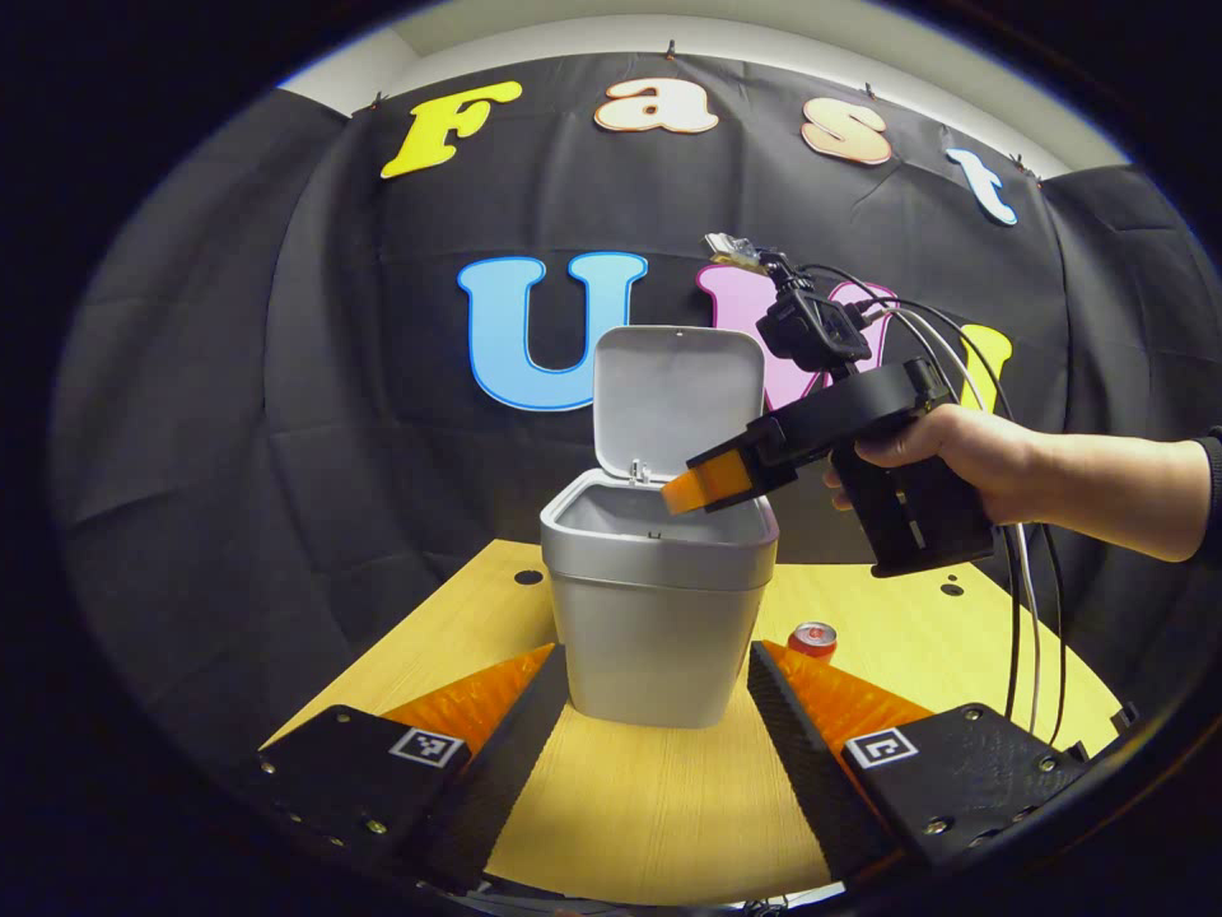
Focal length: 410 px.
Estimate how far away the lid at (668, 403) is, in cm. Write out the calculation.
Actual size: about 19.8 cm
Opposite edges: (593, 403), (761, 403)
Size in the image = 761 - 593 = 168 px
Depth = focal length * actual size / size in the image = 410 * 19.8 / 168 = 48.3 cm
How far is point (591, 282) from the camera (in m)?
0.61
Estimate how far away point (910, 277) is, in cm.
55.9
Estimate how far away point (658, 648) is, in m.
0.35
